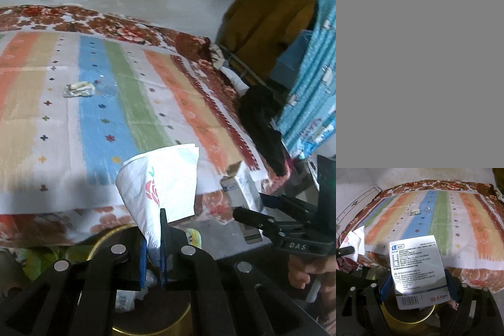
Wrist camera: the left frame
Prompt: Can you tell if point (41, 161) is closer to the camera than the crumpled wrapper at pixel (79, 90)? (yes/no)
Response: Yes

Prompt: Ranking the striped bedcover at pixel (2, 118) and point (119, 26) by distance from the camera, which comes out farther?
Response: Point (119, 26) is farther.

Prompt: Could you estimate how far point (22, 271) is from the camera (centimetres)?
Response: Close to 33.2 centimetres.

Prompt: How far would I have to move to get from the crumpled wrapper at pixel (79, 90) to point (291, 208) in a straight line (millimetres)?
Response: Roughly 508 millimetres in a straight line.

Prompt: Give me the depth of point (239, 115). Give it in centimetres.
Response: Roughly 86.0 centimetres.

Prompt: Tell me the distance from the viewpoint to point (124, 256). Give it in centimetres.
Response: Close to 7.2 centimetres.

